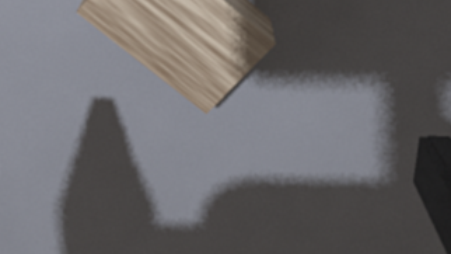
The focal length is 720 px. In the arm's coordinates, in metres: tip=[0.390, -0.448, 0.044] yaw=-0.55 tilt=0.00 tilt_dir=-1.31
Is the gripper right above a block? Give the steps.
Block: at (177, 17)
Spot straight below the gripper: (205, 28)
Gap right in the image ≈ -0.009 m
Gap up in the image ≈ 0.004 m
Image right, in the arm's axes = (cos(yaw), sin(yaw)) = (cos(-0.55), sin(-0.55)) = (0.853, -0.523)
Image up, in the arm's axes = (-sin(yaw), cos(yaw)) = (0.523, 0.853)
Move = gap right · image right + gap up · image up = -0.009 · (0.853, -0.523) + 0.004 · (0.523, 0.853) = (-0.006, 0.008) m
Goal = tip + move = (0.390, -0.448) + (-0.006, 0.008) = (0.384, -0.440) m
Length of the move = √((-0.006)² + 0.008²) = 0.010 m
Lined up (within 0.02 m)? 0.010 < 0.02, so yes
